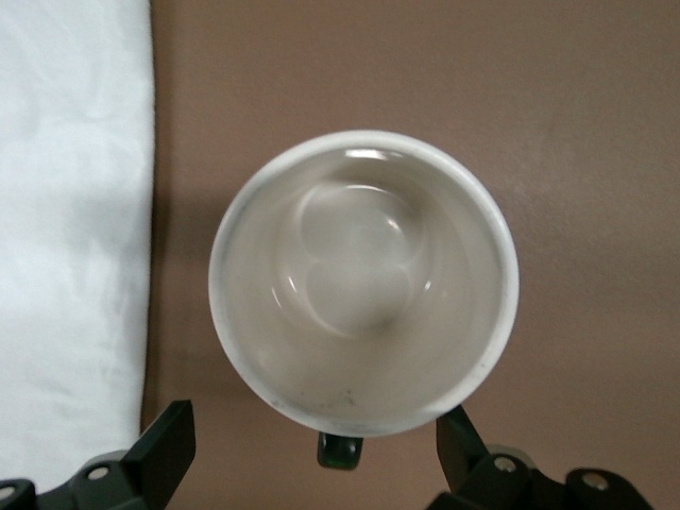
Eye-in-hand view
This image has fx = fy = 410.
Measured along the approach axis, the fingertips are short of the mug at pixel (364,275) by 4.0cm.
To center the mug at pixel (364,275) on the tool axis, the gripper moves 2.2cm to the right and 4.6cm up.
